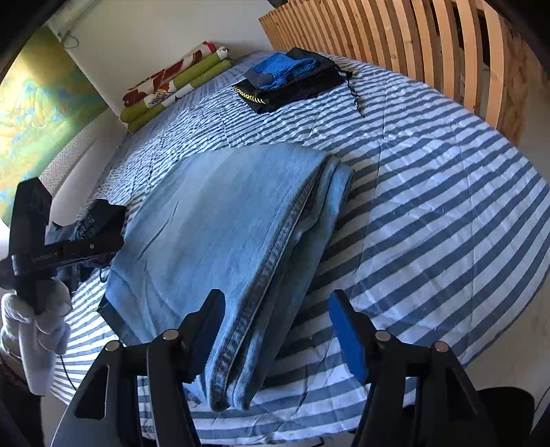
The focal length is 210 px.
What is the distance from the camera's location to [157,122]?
94.7 centimetres

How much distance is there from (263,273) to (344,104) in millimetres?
331

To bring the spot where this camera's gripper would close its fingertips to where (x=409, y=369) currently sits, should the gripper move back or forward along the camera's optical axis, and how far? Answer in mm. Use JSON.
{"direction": "back", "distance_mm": 76}

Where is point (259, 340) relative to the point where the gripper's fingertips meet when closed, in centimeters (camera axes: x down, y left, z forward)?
(3.2, 1.1, 0.1)

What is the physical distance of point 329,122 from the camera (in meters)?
0.293

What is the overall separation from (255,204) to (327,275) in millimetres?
89

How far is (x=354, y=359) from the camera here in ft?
0.217

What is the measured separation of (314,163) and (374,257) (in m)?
0.100

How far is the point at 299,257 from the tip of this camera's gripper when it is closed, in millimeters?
47

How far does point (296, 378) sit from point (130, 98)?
1.697 m

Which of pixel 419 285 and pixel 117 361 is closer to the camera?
pixel 117 361

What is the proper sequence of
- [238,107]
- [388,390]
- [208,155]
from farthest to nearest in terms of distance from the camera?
[238,107] > [208,155] > [388,390]

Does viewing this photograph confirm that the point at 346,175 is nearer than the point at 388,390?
No

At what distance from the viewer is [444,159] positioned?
0.600ft

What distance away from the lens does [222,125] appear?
434 millimetres

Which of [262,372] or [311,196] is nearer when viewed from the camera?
[262,372]

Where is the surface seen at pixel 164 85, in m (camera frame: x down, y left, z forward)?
(-1.022, 0.742, 1.024)

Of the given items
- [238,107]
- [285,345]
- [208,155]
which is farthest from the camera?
[238,107]

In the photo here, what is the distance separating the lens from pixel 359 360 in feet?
0.203

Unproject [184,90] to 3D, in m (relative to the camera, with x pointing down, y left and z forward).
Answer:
(-0.986, 0.605, 1.093)

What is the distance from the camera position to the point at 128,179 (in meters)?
0.557

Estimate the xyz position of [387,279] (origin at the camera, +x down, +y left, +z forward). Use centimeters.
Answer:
(3.4, -9.2, 15.5)

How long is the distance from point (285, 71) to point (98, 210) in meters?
0.494

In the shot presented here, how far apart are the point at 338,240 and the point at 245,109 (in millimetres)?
406

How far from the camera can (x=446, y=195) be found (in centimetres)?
16.5

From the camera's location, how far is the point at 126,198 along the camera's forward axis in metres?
0.481

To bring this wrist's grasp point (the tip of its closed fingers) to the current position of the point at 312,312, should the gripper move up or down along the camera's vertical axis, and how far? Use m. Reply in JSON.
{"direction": "down", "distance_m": 0.024}
